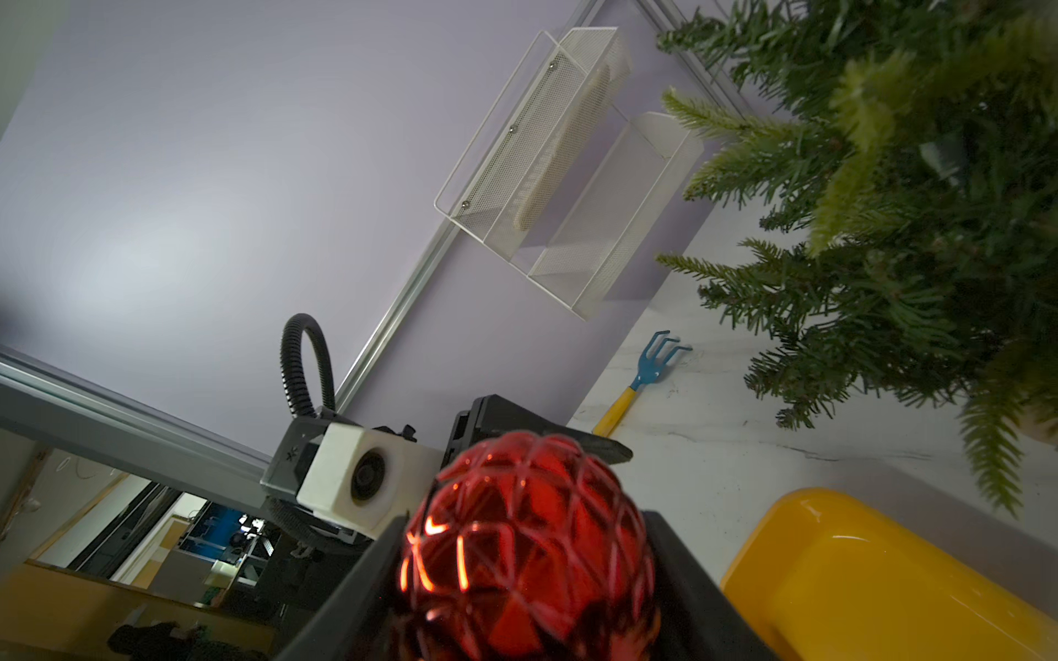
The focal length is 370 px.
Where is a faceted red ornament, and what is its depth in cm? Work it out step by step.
Position in the image: (527, 558)
Edge pixels: (403, 546), (649, 546)
Size in pixels = 649 - 403 = 246 px
Physical size ≈ 4.7 cm
Distance from the camera = focal length · physical size / size in pixels = 370 · 4.7 / 246 = 7.1 cm
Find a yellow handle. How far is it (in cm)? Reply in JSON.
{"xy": [615, 414], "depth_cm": 63.2}
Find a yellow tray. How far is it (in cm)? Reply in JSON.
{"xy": [835, 584], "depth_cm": 32.1}
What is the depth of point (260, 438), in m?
0.66
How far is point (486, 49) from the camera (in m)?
0.60
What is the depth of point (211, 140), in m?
0.54
